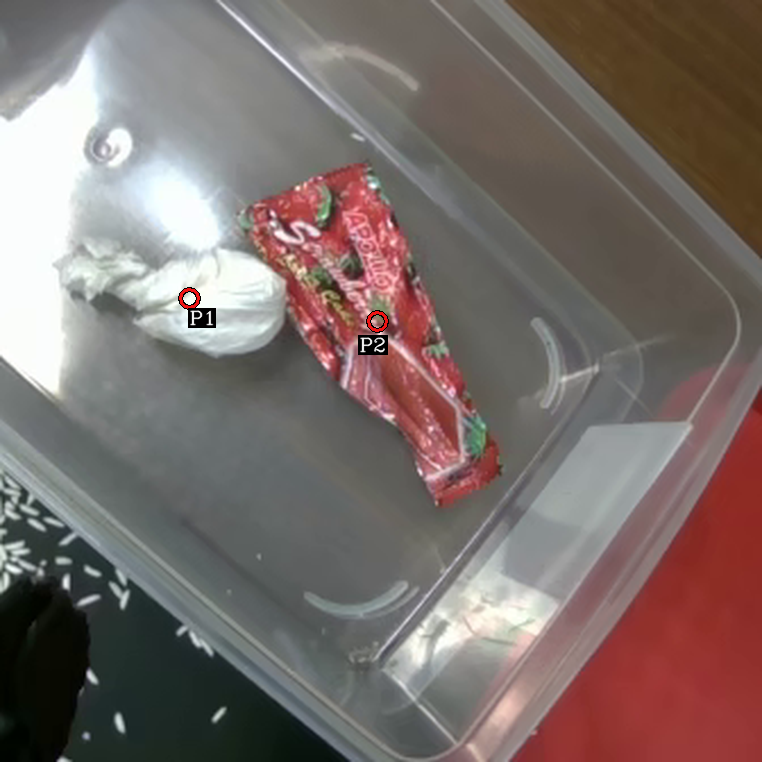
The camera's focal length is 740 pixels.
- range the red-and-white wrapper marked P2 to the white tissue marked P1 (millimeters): 71
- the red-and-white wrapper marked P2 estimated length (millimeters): 135
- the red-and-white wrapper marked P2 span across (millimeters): 46
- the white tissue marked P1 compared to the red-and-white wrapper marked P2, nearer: white tissue
